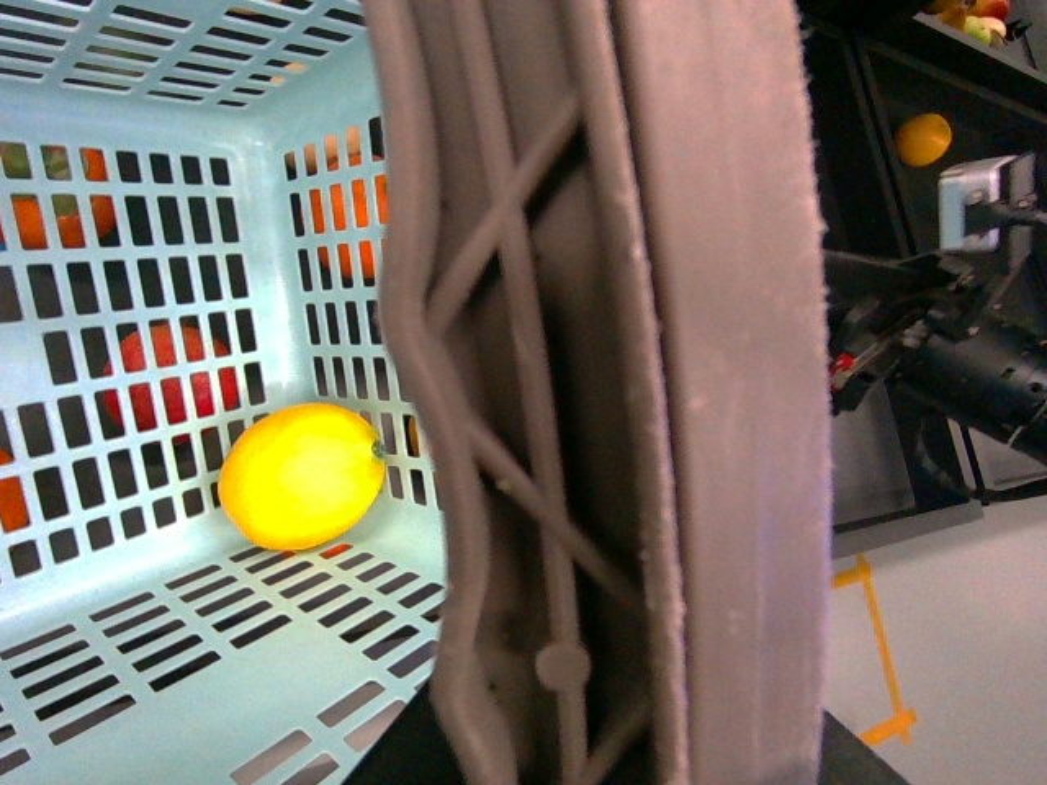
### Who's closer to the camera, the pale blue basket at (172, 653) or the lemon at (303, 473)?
the pale blue basket

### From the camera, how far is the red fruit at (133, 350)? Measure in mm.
280 millimeters

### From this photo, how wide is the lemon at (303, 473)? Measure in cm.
7.3 centimeters

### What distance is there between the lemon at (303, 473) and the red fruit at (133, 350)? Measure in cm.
9.0 centimeters

